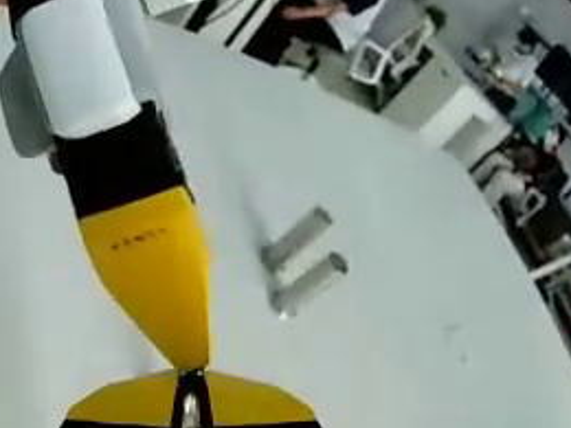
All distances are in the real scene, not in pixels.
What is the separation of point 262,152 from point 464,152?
3719 millimetres

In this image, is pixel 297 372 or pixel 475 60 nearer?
pixel 297 372

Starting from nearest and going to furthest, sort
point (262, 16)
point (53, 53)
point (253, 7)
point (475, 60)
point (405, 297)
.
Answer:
1. point (53, 53)
2. point (405, 297)
3. point (253, 7)
4. point (262, 16)
5. point (475, 60)

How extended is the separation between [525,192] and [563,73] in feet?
3.869

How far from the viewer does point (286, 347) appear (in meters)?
0.340

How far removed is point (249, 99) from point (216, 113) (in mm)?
85

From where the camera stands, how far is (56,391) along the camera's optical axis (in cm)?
20.5

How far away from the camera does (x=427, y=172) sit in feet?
2.915

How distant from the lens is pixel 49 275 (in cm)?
24.2

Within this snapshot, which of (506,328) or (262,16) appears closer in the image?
(506,328)

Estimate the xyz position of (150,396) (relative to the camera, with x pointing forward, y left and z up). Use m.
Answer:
(0.094, 0.027, -0.041)

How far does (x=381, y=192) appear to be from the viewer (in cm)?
65.3

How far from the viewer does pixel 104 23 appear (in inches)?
3.50

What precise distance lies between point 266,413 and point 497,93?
451.3 centimetres

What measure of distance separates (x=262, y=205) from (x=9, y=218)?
0.238 m

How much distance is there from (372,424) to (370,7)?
2337 millimetres

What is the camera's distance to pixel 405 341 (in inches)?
18.06

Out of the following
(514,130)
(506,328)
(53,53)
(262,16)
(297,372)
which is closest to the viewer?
(53,53)

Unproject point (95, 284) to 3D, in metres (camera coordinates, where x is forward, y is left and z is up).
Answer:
(0.261, 0.112, -0.044)

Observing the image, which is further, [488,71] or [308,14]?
[488,71]

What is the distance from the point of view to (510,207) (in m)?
4.101

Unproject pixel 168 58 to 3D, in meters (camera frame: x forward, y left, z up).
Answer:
(0.496, 0.129, 0.177)

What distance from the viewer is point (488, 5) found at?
16.236ft
